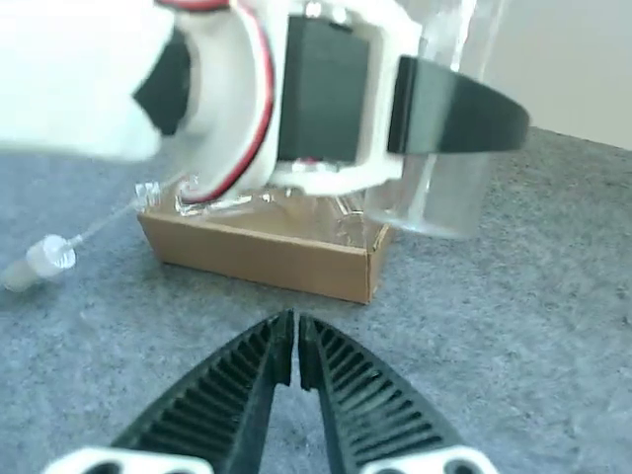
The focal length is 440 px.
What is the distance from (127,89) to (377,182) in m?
0.07

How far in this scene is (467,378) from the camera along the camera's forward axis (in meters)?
0.22

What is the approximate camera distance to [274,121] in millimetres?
101

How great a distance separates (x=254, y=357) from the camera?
0.11 metres

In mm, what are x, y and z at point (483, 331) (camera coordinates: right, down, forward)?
(86, 52, 245)

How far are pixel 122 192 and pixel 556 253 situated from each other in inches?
13.12

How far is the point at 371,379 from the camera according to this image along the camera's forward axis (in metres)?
0.10

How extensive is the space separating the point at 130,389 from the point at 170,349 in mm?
28

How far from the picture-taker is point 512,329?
0.803 feet

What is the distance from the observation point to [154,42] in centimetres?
9.3

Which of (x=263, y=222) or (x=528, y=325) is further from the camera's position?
(x=263, y=222)

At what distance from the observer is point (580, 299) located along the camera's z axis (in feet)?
0.85

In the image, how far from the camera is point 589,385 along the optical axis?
0.708 ft

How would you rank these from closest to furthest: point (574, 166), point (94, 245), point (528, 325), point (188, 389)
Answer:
point (188, 389) → point (528, 325) → point (94, 245) → point (574, 166)

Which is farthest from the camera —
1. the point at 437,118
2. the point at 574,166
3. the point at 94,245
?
the point at 574,166

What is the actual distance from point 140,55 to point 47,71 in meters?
0.02

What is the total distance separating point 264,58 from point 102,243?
270mm

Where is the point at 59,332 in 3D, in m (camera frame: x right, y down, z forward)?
(-0.155, 0.055, 0.258)

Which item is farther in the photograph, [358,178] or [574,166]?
[574,166]

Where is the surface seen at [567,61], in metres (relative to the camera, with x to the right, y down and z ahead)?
(0.204, -0.149, 0.379)

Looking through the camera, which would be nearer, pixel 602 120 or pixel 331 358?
pixel 331 358

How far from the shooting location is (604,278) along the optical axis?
10.62 inches

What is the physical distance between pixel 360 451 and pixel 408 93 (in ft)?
0.27
